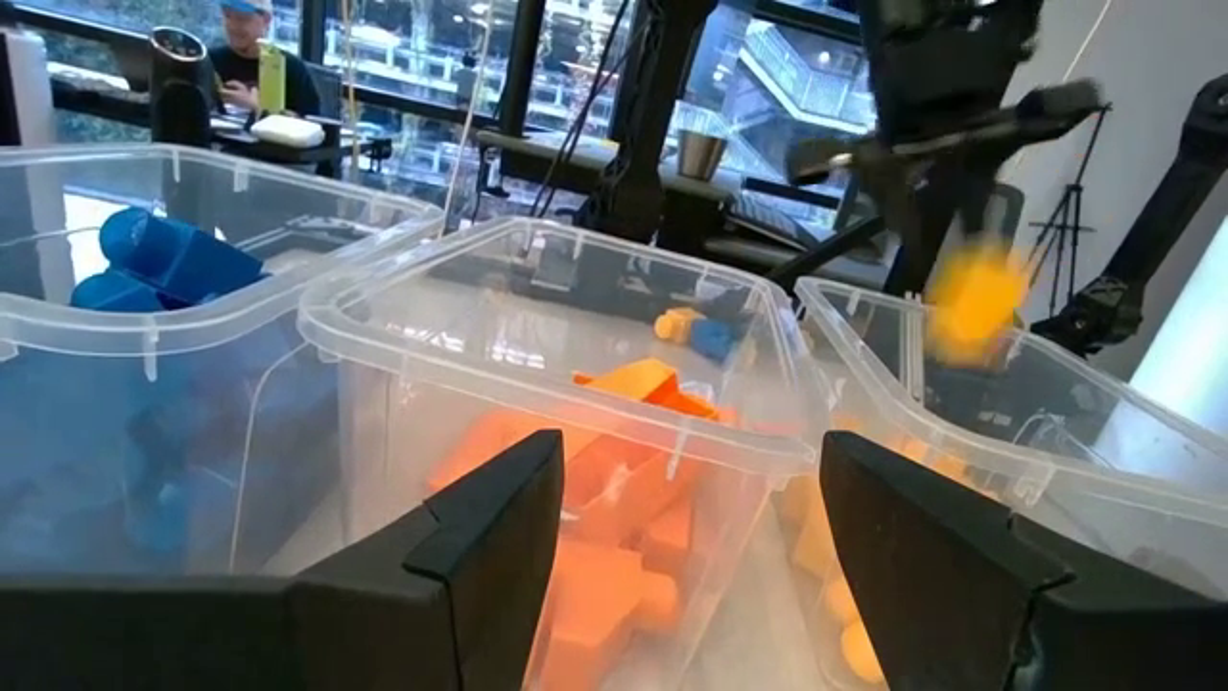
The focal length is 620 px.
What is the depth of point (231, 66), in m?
2.283
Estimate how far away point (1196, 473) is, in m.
0.304
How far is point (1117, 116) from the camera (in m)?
3.038
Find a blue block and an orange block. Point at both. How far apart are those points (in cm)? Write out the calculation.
Blue block: at (156, 248), depth: about 27.7 cm
Orange block: at (616, 601), depth: about 23.9 cm
Difference in the image plane: about 25.2 cm
Depth difference = 27.7 - 23.9 = 3.8 cm
Straight-line distance = sqrt(difference in the image plane^2 + depth difference^2) = sqrt(25.2^2 + 3.8^2) = 25.5 cm
